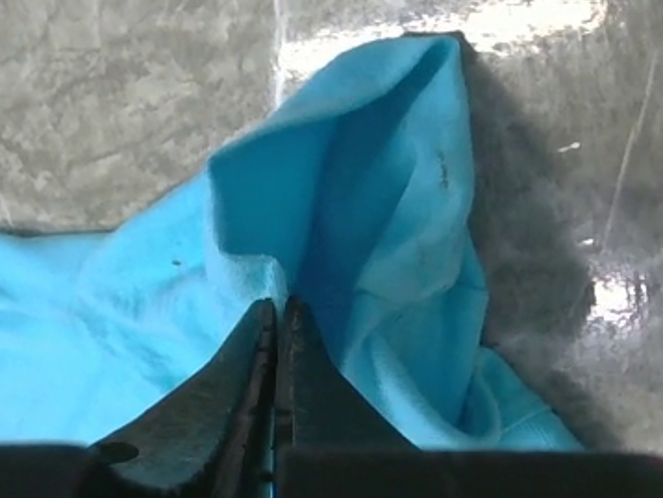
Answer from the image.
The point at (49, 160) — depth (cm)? It's about 27.8 cm away.
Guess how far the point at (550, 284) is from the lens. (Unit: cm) Roughly 17.7 cm from the viewpoint.
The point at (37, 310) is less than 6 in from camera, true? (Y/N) N
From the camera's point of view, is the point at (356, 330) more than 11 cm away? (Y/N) Y
